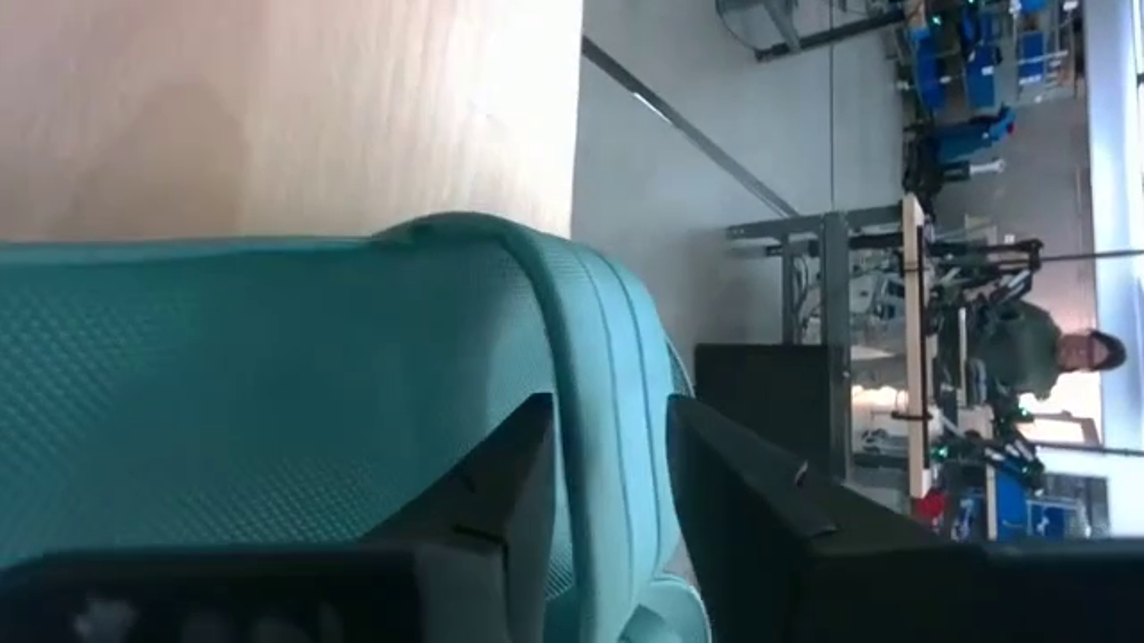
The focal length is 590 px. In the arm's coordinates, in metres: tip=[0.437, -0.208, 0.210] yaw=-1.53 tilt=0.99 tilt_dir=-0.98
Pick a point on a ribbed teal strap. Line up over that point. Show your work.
Ribbed teal strap: pixel (614, 402)
Where the gripper would land: (593, 414)
Offset right in the picture ≈ 0.009 m
Offset up in the picture ≈ 0.002 m
Picture right, in the arm's axes = (cos(yaw), sin(yaw)) = (cos(-1.53), sin(-1.53)) = (0.041, -0.999)
Picture up, in the arm's axes = (-sin(yaw), cos(yaw)) = (0.999, 0.041)
Move = offset right × picture right + offset up × picture up = 0.009 × (0.041, -0.999) + 0.002 × (0.999, 0.041) = (0.002, -0.009) m
New position = tip + move = (0.437, -0.208) + (0.002, -0.009) = (0.439, -0.217) m
Length of the move = √(0.002² + (-0.009)²) = 0.009 m
Already lined up (within 0.02 m)? 0.009 < 0.02, so yes
